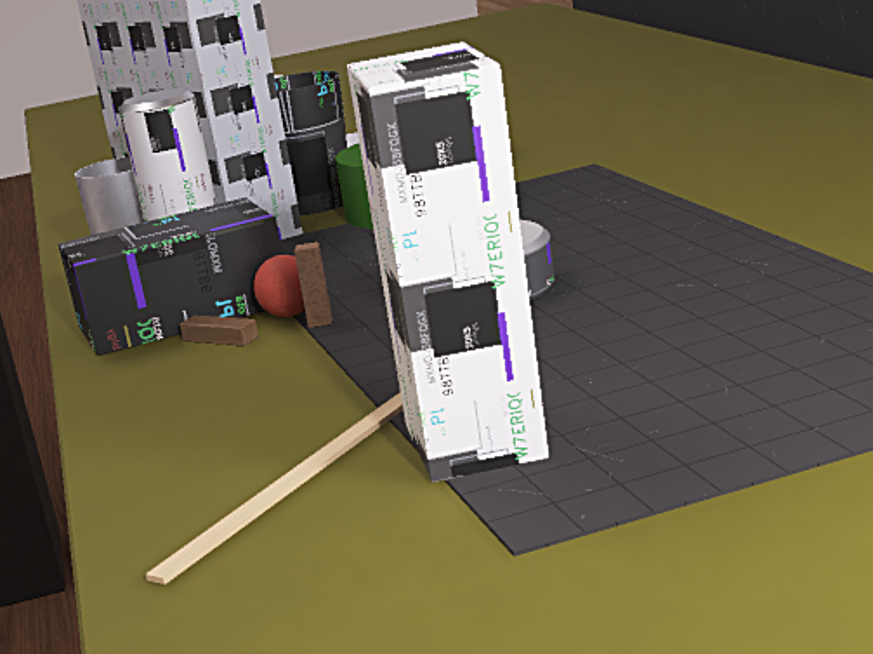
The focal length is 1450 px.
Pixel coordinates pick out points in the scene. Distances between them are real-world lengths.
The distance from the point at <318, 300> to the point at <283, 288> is 2.6 cm.
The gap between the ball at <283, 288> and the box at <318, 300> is 0.6 cm.
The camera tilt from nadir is 71 degrees.
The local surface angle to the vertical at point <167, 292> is 0 degrees.
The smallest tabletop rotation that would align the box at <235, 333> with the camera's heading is 56 degrees.
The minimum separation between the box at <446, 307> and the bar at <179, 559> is 1.3 cm.
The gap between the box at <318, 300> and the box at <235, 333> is 3.2 cm.
